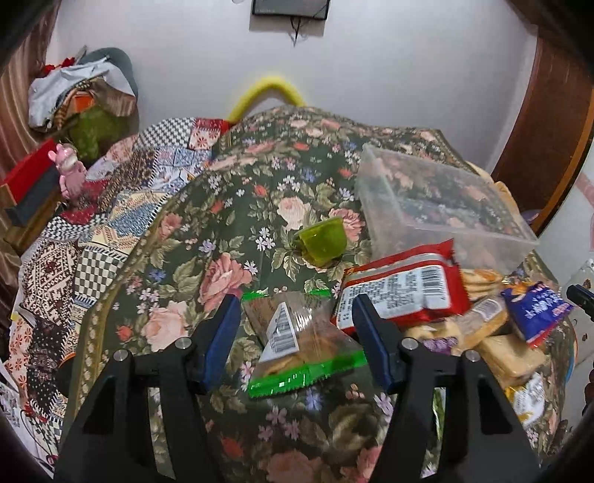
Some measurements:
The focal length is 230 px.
distance from camera to point x=372, y=314, in m? Digits only.

0.091

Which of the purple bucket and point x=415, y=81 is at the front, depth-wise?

purple bucket not found

Estimate the distance that separates point x=444, y=118 and point x=250, y=105. Measure in m. Digits only.

1.405

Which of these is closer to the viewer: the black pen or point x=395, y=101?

not in frame

Tell me which of point x=230, y=131 and the green-edged pack sits nearer to the lens.

green-edged pack

